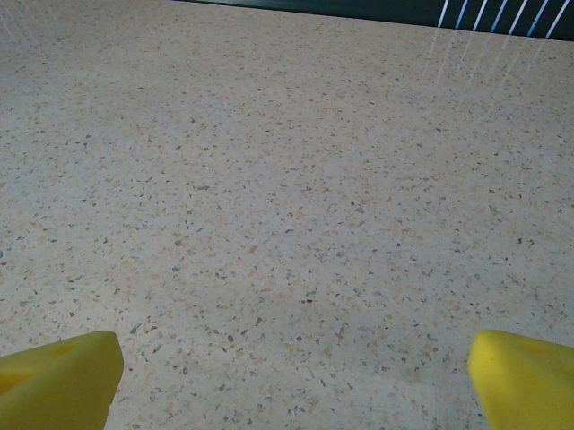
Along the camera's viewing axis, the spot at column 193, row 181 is two hundred thirty-three millimetres out.
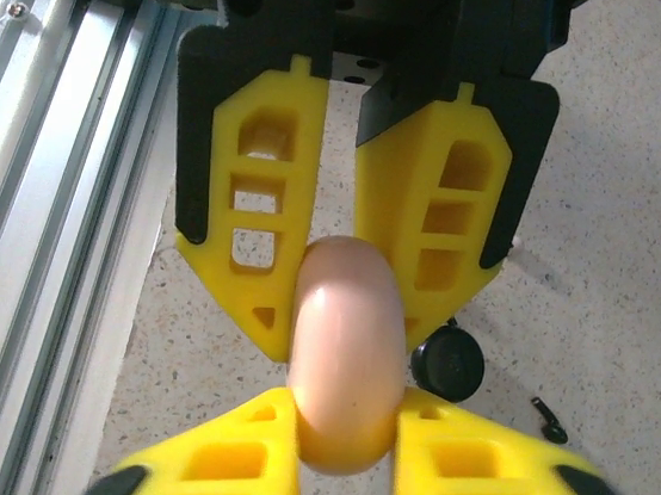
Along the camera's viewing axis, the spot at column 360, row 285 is eighty-three millimetres out.
